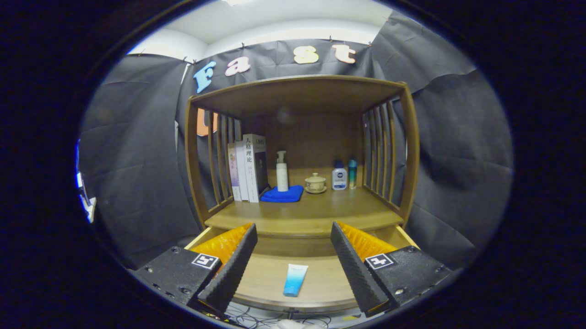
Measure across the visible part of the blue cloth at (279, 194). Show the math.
Real span ≈ 15.0 cm
Edges: (261, 196), (301, 193)
Span in pixels = √((301 - 261)² + (196 - 193)²) = 40 px
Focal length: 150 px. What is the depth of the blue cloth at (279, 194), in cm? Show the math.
Depth = focal length · real span / span in pixels = 150 · 15.0 / 40 = 56.2 cm
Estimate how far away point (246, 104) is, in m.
0.40
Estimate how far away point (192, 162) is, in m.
0.31
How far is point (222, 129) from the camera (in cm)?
47.2
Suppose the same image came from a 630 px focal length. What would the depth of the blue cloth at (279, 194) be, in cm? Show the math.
Depth = focal length · real span / span in pixels = 630 · 15.0 / 40 = 236.2 cm
